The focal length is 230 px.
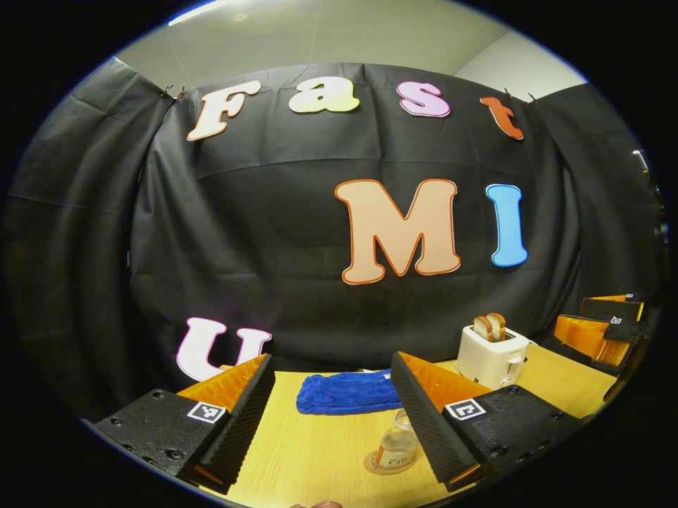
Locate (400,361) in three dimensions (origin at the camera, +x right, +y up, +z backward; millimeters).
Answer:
(40, -78, -125)

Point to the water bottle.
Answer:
[398, 449]

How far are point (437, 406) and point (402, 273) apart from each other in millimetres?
557

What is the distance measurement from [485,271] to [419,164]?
430mm

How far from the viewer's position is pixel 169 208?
23.33 inches

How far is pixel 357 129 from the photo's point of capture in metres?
0.597

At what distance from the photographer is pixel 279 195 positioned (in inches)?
23.65

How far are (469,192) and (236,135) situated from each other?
77.8 centimetres

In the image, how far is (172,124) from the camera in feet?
1.873

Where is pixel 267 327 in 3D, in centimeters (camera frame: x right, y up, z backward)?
(-22.6, -26.5, -65.4)

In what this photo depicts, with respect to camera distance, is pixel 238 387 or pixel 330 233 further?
pixel 330 233

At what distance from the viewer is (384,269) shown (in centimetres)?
60.9

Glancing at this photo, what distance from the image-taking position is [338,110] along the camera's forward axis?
1.943 feet

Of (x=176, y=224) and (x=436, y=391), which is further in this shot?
(x=176, y=224)

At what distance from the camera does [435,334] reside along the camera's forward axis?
0.633 m

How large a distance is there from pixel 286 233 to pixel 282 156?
0.863 ft

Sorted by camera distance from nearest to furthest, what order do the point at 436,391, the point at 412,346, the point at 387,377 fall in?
the point at 436,391, the point at 387,377, the point at 412,346

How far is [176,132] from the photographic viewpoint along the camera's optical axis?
576 mm
